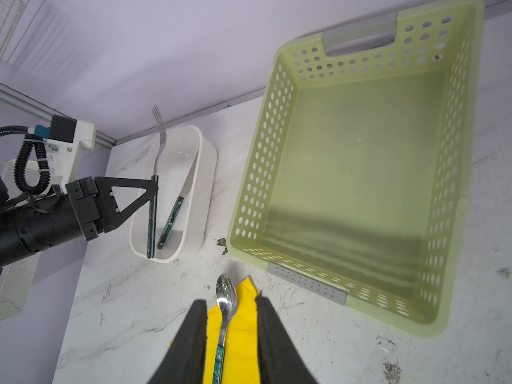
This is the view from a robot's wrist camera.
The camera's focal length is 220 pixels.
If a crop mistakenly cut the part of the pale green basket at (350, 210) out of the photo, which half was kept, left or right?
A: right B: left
B
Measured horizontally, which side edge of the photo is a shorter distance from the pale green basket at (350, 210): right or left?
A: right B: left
A
